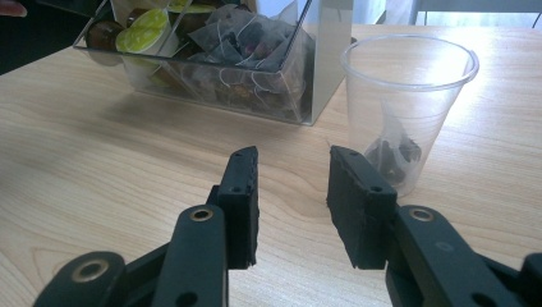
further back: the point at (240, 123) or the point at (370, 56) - The point at (240, 123).
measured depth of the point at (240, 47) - 273 mm.
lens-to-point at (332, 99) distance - 304 mm.
